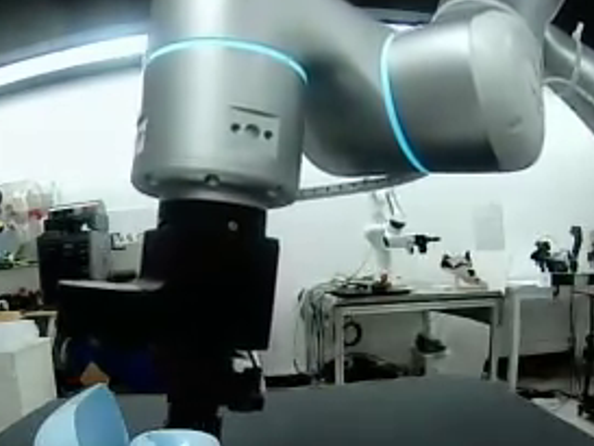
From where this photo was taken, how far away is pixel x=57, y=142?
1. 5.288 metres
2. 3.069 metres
2

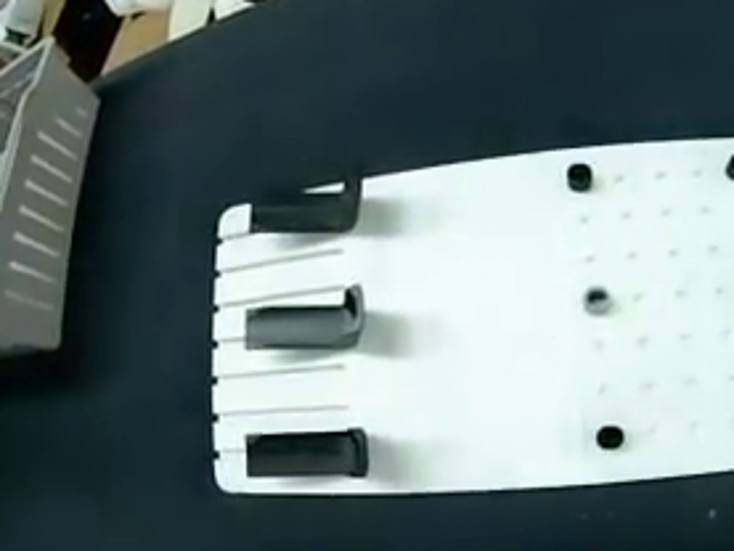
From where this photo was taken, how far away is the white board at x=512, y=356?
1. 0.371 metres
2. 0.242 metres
2

